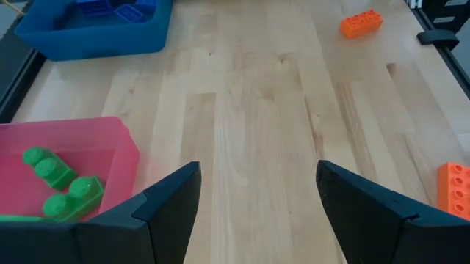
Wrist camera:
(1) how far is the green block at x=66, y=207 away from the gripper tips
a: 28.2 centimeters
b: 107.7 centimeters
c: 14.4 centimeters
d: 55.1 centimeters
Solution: a: 28.2 centimeters
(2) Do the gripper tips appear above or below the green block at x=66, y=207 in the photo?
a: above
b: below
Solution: a: above
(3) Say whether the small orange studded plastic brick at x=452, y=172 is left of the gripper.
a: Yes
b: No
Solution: b: No
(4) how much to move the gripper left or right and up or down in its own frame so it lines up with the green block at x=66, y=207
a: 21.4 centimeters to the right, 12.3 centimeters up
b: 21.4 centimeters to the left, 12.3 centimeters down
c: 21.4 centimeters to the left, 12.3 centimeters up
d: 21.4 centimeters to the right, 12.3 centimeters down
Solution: b: 21.4 centimeters to the left, 12.3 centimeters down
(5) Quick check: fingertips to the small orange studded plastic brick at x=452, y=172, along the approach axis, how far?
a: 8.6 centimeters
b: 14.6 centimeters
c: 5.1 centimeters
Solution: b: 14.6 centimeters
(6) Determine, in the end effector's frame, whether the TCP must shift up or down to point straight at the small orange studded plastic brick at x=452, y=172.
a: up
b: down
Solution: b: down
